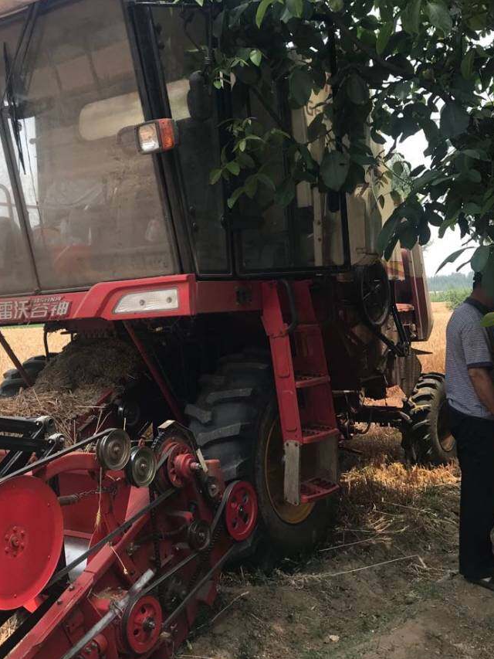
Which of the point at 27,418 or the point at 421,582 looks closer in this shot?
the point at 27,418

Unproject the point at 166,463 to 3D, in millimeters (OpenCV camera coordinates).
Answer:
(-342, 564, 3497)

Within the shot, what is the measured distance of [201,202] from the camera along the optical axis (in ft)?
13.6

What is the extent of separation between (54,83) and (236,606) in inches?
108

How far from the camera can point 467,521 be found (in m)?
4.29

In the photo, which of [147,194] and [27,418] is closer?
[27,418]

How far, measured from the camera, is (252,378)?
175 inches

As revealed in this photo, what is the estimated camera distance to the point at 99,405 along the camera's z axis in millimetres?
4228

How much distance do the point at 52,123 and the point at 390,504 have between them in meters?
3.45

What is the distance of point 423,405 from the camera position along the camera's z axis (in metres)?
6.77

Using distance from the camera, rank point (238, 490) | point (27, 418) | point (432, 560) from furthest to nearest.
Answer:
point (432, 560)
point (238, 490)
point (27, 418)

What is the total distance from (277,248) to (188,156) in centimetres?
86

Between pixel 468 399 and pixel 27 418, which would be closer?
pixel 27 418

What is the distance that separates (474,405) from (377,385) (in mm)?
2112

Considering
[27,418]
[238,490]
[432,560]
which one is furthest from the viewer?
[432,560]

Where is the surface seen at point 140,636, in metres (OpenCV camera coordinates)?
(-0.40, 1.15, 3.16)

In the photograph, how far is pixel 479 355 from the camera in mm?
4178

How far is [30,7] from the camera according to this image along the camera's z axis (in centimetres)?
398

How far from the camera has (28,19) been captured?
401 cm

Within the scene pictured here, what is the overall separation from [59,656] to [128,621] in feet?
0.89

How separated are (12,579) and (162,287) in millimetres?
1560

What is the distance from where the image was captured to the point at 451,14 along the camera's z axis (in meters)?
3.39

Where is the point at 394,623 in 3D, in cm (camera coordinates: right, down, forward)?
(67, 135, 392)
